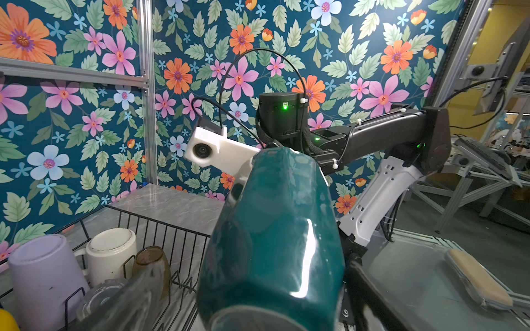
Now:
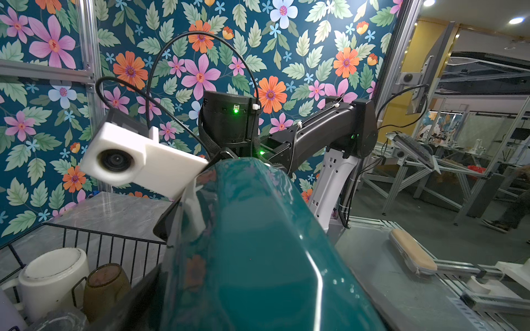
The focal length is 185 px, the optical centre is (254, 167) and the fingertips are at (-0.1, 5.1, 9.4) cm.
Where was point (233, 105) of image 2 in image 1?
[282, 103]
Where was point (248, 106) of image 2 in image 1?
[296, 101]
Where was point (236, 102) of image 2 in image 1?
[285, 100]
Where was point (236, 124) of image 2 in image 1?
[286, 119]
